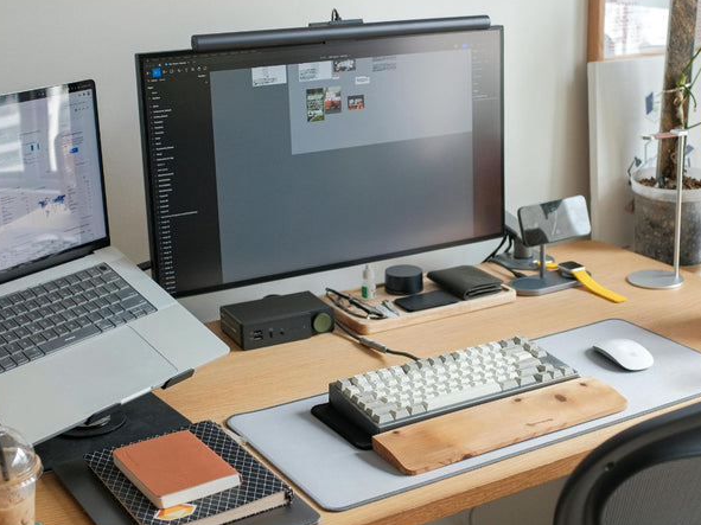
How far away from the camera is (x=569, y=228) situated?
6.07 feet

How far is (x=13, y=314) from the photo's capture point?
1.40 meters

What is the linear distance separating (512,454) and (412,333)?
421mm

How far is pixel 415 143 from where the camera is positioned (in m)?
1.74

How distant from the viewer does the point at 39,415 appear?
1291 mm

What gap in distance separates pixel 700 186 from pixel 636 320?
48cm

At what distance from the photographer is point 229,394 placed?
1501 millimetres

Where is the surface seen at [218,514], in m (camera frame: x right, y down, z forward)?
(-0.14, 0.27, 1.16)

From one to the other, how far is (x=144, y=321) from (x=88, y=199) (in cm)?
19

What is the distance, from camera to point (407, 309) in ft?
5.71

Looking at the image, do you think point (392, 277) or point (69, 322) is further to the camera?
point (392, 277)

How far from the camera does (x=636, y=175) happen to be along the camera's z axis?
2.14m

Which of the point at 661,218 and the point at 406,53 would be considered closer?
the point at 406,53

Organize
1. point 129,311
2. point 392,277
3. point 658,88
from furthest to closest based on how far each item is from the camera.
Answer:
point 658,88 > point 392,277 > point 129,311

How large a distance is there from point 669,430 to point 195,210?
898 mm

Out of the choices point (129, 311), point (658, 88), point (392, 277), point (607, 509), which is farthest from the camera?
point (658, 88)

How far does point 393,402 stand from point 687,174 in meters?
1.01

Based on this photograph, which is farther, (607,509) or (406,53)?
(406,53)

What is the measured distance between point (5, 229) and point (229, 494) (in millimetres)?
486

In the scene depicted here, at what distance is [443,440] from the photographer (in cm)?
131

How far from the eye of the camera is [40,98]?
141 centimetres

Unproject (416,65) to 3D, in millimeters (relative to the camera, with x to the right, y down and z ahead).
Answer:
(106, -312, 1700)

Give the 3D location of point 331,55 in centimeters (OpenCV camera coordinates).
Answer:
(-3, -31, 163)
